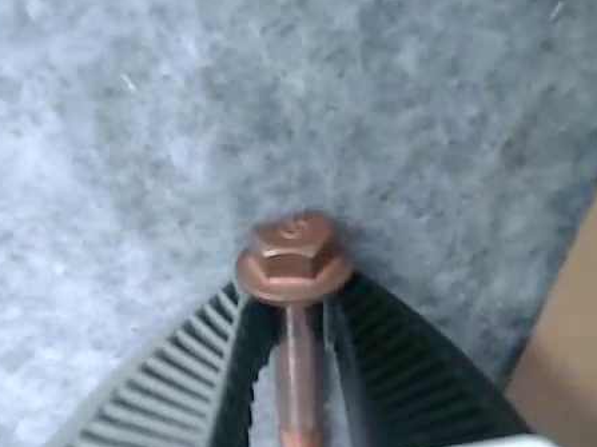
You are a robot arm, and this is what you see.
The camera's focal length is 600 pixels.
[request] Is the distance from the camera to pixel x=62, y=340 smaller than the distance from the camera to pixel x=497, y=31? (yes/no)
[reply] no
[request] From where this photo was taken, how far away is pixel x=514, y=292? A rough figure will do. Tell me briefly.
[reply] Close to 5 inches.
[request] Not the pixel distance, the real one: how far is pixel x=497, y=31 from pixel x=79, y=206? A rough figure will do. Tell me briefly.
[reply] 3 inches or so.
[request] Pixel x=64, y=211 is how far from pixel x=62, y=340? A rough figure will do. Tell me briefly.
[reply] roughly 1 inch
